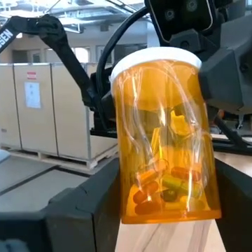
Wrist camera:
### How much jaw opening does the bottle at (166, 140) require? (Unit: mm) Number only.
37

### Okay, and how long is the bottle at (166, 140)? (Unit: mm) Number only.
68

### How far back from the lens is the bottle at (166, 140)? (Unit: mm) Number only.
86

